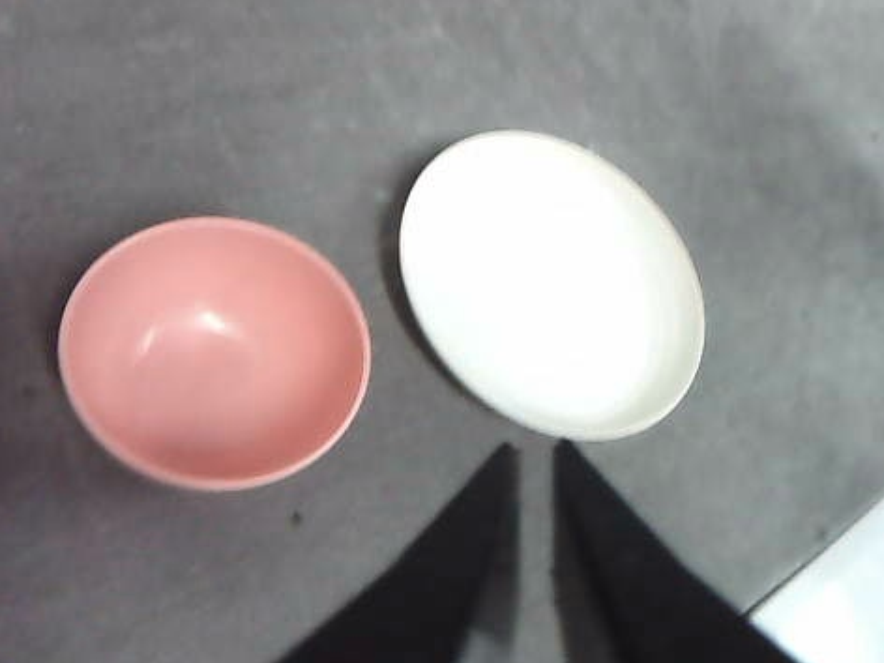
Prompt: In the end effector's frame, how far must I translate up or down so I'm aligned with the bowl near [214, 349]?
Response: 4.2 inches down.

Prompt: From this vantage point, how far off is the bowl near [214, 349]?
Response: 15.8 inches.

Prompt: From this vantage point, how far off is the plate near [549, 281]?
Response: 20.5 inches.

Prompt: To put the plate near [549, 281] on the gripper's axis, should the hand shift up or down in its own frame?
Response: Down.

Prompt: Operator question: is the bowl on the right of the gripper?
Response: no

